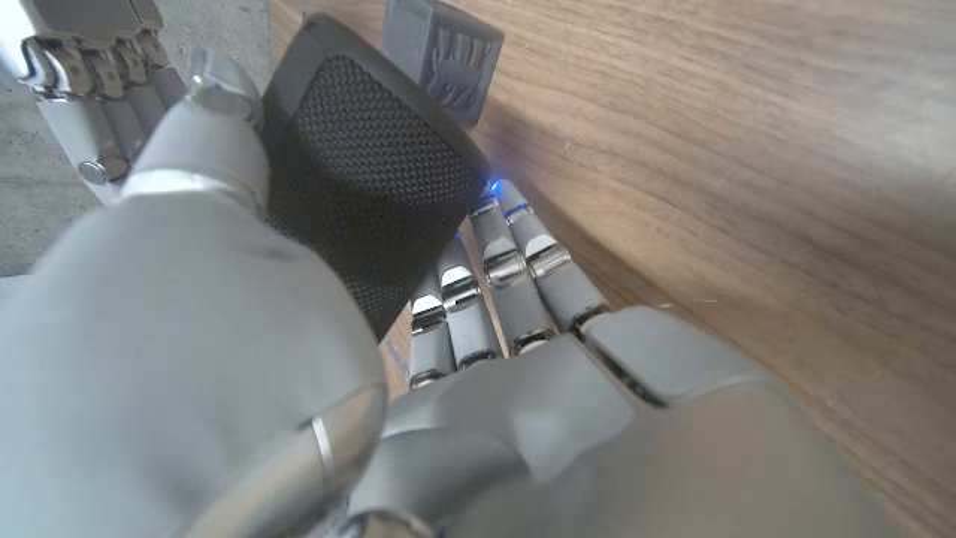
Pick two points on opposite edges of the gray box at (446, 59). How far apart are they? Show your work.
Actual span ≈ 7.2 cm
Opposite edges: (384, 26), (489, 83)
Span in the image = √((489 − 384)² + (83 − 26)²) = 119 px
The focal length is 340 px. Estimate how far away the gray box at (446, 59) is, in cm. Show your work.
Distance = focal length × actual span ÷ span in the image = 340 × 7.2 ÷ 119 = 20.6 cm
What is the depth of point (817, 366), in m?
0.122
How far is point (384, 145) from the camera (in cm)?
9.8
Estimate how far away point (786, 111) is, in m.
0.119
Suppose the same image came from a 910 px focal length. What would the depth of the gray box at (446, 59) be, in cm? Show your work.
Distance = focal length × actual span ÷ span in the image = 910 × 7.2 ÷ 119 = 55.1 cm
